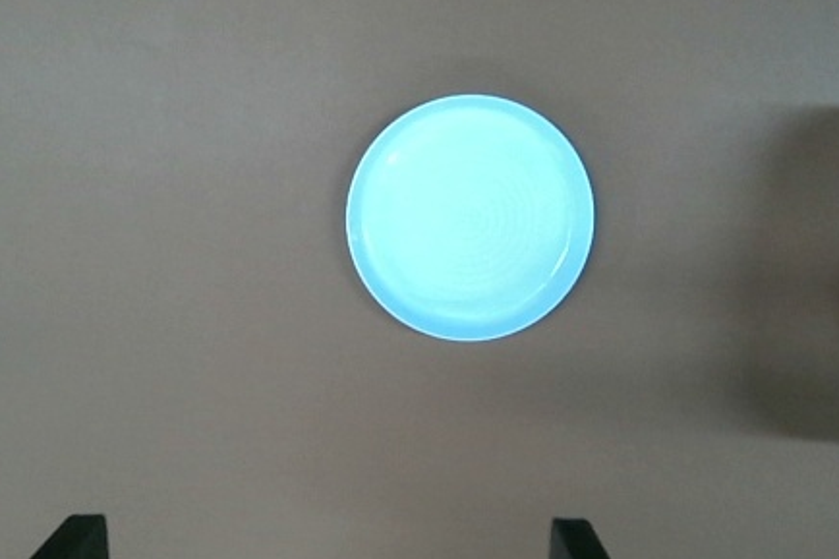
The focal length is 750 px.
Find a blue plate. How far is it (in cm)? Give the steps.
Pixel: (470, 200)
Endpoints: (347, 217), (592, 217)
Span in pixels = 592 − 347 = 245 px
Physical span ≈ 18.5 cm
Distance from the camera = focal length × physical span / span in pixels = 750 × 18.5 / 245 = 56.6 cm
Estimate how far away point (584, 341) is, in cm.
59.2
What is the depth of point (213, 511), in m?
0.633
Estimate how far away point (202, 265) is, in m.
0.604
